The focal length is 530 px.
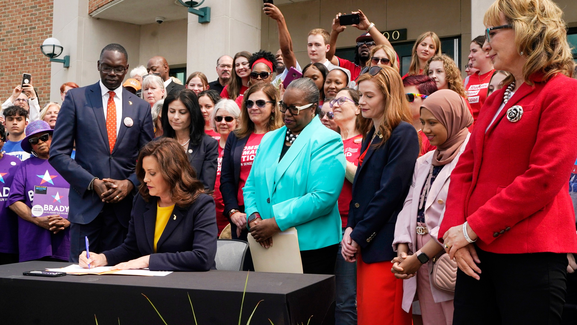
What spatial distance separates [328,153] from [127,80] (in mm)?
4574

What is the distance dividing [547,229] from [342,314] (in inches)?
71.5

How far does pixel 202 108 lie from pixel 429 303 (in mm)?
3266

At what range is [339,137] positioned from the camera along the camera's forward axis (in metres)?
3.54

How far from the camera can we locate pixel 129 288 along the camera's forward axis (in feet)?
7.27

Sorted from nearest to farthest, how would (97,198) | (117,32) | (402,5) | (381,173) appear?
(381,173) → (97,198) → (402,5) → (117,32)

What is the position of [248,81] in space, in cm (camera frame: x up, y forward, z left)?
(98, 635, 49)

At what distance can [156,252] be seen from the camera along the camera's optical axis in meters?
3.04

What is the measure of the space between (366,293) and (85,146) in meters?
2.22

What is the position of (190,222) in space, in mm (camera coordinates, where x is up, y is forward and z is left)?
(-344, 3012, 560)

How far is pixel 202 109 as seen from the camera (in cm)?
532

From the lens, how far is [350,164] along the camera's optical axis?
3688 millimetres

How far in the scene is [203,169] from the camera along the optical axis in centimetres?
411

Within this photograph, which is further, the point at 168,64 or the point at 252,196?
the point at 168,64

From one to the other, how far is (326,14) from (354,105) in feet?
22.2

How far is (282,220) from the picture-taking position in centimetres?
327

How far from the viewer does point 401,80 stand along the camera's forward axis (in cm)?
367

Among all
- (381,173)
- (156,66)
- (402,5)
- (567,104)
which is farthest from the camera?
(402,5)

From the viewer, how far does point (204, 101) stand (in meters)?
5.37

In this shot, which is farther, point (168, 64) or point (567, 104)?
point (168, 64)

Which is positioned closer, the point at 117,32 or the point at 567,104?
the point at 567,104

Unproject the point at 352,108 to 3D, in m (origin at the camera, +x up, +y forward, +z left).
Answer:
(0.44, 4.27, -0.52)

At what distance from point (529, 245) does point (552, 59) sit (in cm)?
70
